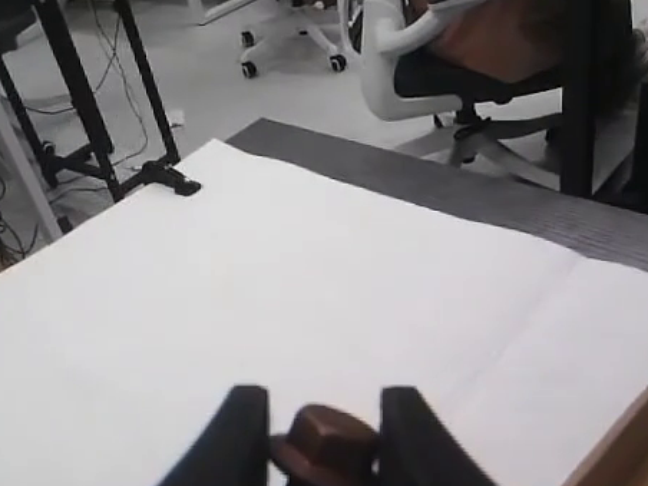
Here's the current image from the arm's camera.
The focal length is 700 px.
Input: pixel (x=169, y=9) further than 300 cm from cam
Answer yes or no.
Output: yes
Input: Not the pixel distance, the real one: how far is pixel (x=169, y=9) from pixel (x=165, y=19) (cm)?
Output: 17.3 cm
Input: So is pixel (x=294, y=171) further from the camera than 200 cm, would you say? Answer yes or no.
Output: no
